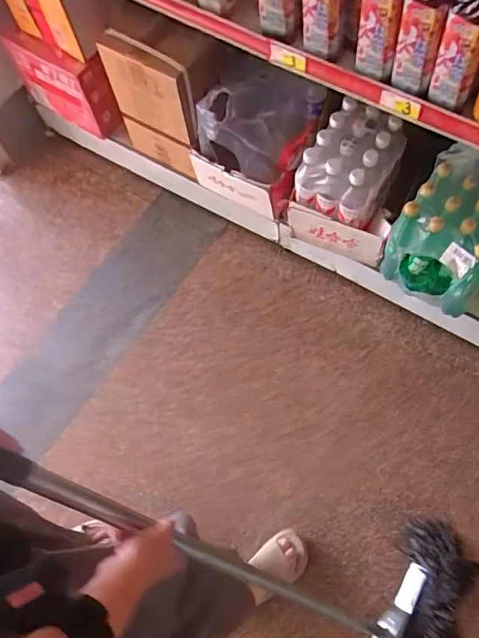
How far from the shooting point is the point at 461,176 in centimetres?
97.8

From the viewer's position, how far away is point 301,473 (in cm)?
108.2

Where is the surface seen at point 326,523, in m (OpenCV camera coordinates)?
(0.214, 0.506, 1.008)

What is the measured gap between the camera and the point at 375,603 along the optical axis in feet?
2.897

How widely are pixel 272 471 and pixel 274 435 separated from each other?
3.77 inches

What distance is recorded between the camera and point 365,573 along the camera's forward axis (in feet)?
3.044

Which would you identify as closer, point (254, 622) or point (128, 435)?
point (254, 622)

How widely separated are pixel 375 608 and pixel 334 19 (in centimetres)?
114.0

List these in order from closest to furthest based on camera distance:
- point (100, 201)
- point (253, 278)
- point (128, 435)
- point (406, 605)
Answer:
point (406, 605) < point (128, 435) < point (253, 278) < point (100, 201)

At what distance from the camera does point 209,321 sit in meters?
1.329

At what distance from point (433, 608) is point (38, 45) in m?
1.683

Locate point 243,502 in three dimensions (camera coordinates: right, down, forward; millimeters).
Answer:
(11, 471, 1075)

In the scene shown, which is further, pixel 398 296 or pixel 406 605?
pixel 398 296

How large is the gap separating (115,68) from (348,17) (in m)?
0.620

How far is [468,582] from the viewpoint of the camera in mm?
872

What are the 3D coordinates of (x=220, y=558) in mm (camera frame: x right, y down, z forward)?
(-26, 331, 569)

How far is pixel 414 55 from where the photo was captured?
0.775 metres

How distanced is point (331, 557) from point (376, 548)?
4.35 inches

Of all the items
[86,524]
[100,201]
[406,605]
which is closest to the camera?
[406,605]

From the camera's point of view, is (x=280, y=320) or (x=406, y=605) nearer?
(x=406, y=605)

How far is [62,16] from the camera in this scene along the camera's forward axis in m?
1.263

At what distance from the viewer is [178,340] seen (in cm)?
130.4

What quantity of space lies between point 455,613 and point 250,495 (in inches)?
21.66
